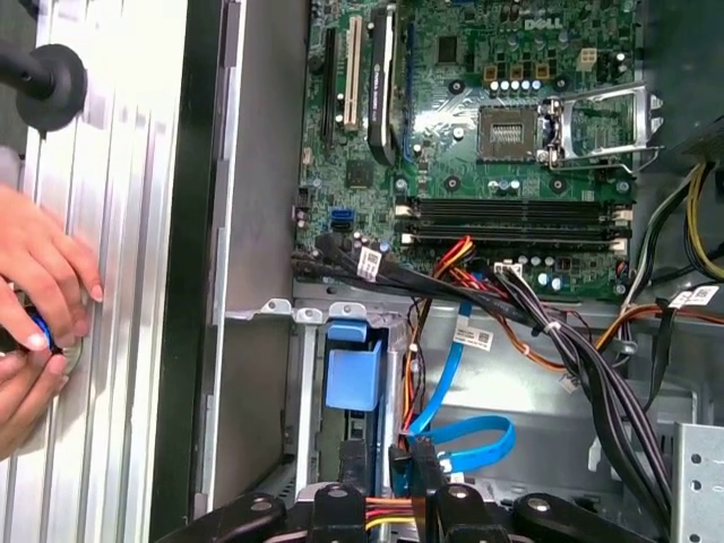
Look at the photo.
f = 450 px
1. Nearer to camera: the spot at (54, 516), or the spot at (482, 307)?
the spot at (482, 307)
2. distance from camera to the spot at (319, 523)? Roughly is fine.
9 centimeters
3. In terms of distance to the camera, which is greater: the spot at (46, 255) or the spot at (647, 29)?
the spot at (46, 255)
4. what is distance between the spot at (46, 255) and the spot at (319, 523)
Roughly is fine.
39 centimeters
5. Tell me how much more distant the spot at (121, 186) is than the spot at (276, 136). Roughly is fine.
10 centimeters
6. distance from the spot at (54, 516) to the spot at (121, 186)? Roughly is fine.
31 centimeters
7. If I drew a straight line from the spot at (276, 136) to the spot at (482, 307), how long would it be? Roughly is fine.
18 centimeters
